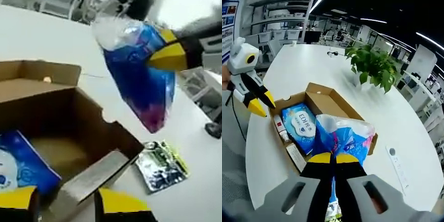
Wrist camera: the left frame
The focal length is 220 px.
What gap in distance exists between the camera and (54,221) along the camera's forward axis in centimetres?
23.4

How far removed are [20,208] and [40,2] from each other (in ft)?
9.261

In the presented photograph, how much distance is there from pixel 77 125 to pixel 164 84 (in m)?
0.180

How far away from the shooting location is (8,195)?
0.086m

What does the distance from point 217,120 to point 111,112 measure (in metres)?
0.831

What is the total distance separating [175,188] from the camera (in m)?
0.417

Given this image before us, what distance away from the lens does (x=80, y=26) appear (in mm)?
1078

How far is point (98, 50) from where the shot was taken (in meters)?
0.877

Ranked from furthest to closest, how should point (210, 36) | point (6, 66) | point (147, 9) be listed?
1. point (147, 9)
2. point (6, 66)
3. point (210, 36)

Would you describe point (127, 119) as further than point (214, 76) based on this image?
No

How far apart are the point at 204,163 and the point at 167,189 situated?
21.0 cm

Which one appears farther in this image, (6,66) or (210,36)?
(6,66)

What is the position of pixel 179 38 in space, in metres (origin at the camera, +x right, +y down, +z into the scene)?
(0.082, -0.079, 0.227)

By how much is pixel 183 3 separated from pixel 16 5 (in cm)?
366.2

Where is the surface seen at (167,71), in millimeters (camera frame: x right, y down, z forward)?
(67, -44, 239)

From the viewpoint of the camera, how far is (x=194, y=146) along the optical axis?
60.0 cm

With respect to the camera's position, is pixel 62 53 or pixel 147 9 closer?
pixel 62 53

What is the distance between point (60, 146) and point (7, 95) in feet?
0.425

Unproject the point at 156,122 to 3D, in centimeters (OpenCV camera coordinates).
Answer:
(5.6, 1.4, 25.8)

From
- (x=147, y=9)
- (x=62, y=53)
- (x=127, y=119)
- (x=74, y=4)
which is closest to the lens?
(x=127, y=119)

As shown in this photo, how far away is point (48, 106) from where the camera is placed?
1.047 ft

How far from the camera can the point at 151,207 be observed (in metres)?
0.345

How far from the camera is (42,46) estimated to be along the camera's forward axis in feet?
2.137
